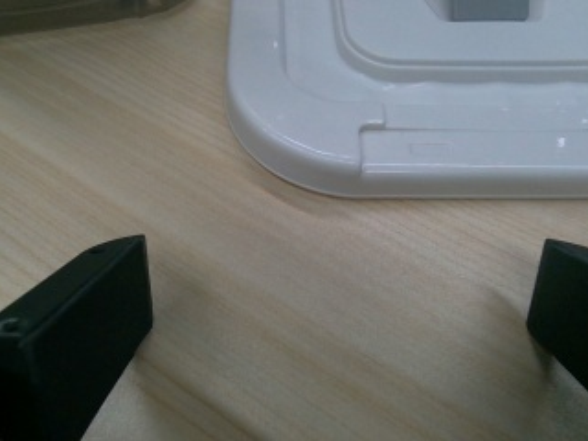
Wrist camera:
distant one of the surface at (52, 46), the surface at (305, 223) = surface at (52, 46)
camera depth of the surface at (304, 309) (centimeters) = 10
the surface at (283, 217) depth (from camera) (centimeters) = 11
farther from camera (the surface at (504, 351) vs the surface at (70, 201)) = surface at (70, 201)
estimated depth of the surface at (160, 197) (centimeters) = 12
